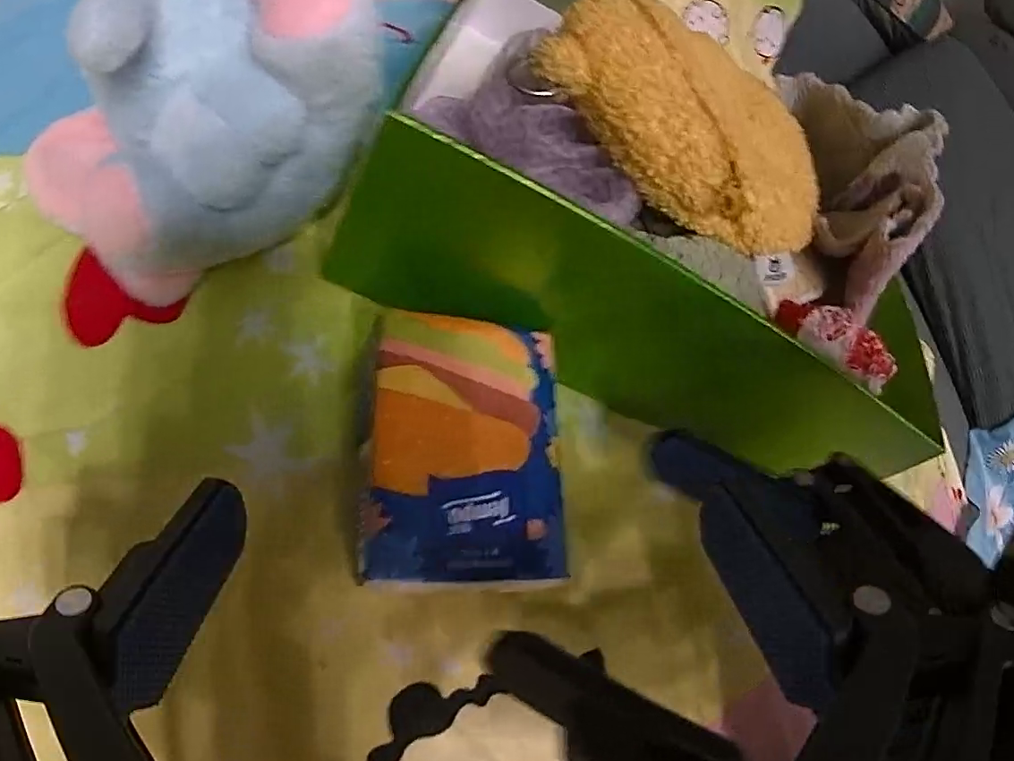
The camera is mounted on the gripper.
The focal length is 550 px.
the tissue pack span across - 48 millimetres
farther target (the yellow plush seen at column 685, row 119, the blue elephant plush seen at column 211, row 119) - The yellow plush
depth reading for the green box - 138 millimetres
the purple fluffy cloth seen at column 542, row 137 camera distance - 156 millimetres
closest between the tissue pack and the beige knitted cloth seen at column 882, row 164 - The tissue pack
